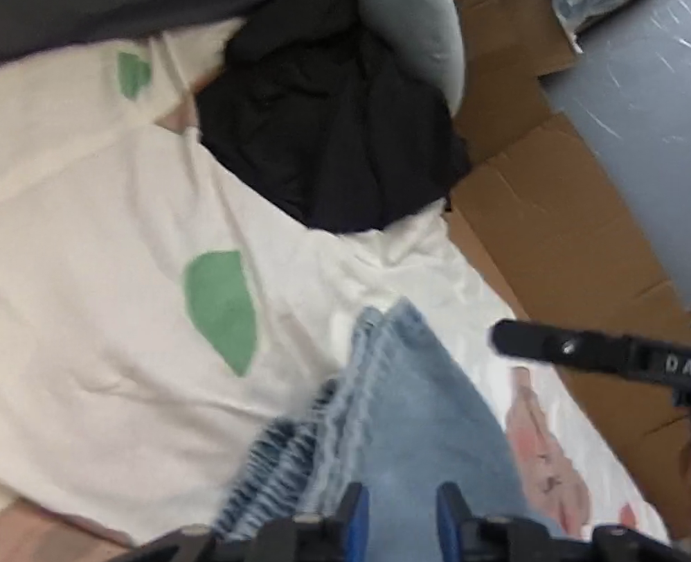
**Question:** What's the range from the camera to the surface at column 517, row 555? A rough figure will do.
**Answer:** It's 3in away.

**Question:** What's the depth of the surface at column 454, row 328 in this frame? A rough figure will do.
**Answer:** 20in or so.

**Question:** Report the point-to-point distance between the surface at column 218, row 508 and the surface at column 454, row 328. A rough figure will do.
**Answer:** Roughly 13in in a straight line.

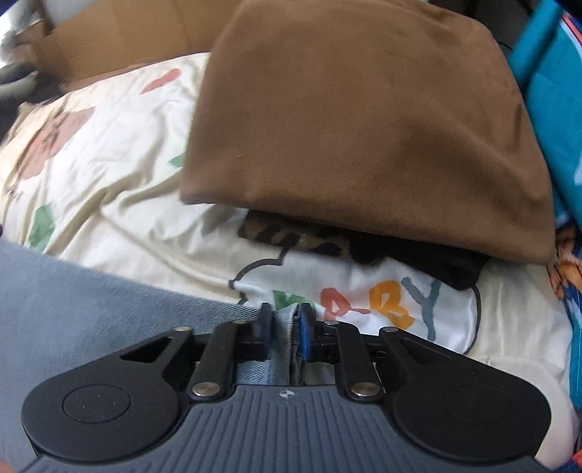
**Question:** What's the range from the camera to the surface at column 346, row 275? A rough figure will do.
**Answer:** It's 7in away.

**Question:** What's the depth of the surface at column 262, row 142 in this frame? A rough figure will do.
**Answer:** 6in or so.

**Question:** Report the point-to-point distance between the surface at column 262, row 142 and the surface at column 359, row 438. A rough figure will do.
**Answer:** Roughly 6in in a straight line.

